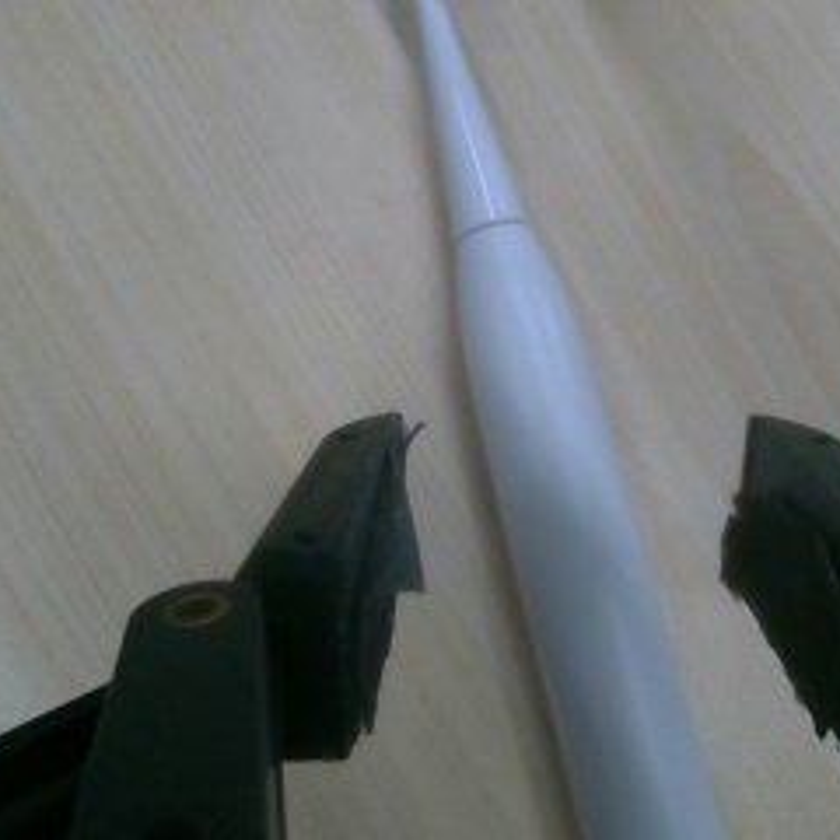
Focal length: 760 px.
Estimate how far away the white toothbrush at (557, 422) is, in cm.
14.8
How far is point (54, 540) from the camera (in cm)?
14.7
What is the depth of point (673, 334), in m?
0.175
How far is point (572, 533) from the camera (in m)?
0.134
